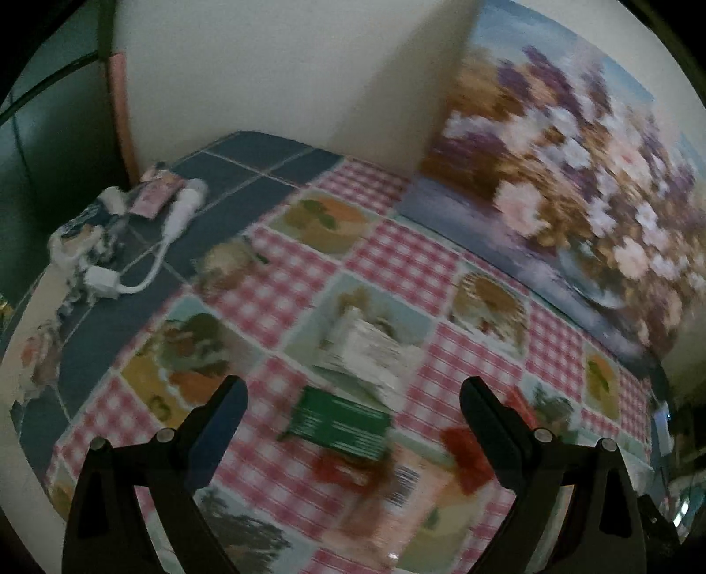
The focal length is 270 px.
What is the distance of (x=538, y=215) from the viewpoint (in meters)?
0.289

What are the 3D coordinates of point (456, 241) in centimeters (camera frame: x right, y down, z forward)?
(15.3, -9.0, 36.7)

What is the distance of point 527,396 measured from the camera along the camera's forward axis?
0.809 ft

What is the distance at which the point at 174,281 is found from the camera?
0.262 metres

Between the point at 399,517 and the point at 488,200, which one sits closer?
the point at 399,517

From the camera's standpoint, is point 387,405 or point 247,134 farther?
point 247,134

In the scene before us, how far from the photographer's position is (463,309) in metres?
0.301

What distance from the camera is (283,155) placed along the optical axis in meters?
0.451

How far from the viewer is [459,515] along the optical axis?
0.171 meters

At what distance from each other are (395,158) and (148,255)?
0.427 metres

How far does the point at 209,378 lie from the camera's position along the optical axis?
0.213 metres

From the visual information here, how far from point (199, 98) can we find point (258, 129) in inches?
10.45

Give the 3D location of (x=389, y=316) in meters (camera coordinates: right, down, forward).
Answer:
(0.040, 0.014, 0.281)

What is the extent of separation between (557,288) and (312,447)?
390 millimetres

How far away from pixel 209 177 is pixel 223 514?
0.476 m

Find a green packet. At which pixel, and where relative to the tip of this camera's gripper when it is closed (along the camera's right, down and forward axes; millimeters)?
(340,424), offset (-8, 56, 58)

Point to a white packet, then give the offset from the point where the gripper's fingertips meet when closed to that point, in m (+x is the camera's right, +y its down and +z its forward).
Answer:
[371,353], offset (0.018, 0.010, 0.103)

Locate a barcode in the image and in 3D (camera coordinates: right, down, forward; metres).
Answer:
[402, 488], at (0.036, 0.132, 0.158)

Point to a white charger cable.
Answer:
(102,281)

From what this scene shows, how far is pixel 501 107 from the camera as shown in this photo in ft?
0.778

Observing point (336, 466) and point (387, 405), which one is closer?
point (336, 466)
